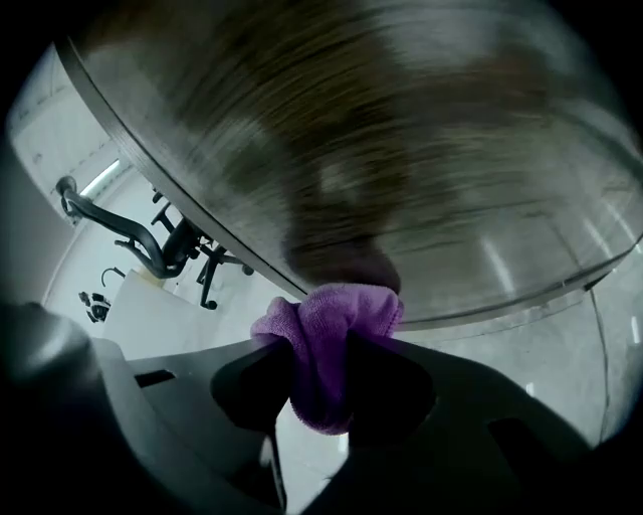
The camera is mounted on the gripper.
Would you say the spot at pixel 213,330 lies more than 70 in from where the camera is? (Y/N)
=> N
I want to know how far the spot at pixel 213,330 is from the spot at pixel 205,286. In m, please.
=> 0.27 m
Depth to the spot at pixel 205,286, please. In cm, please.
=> 80 cm
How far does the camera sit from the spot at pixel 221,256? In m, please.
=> 0.88 m
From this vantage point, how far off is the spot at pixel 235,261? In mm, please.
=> 842 mm
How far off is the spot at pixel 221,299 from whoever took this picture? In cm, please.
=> 83 cm
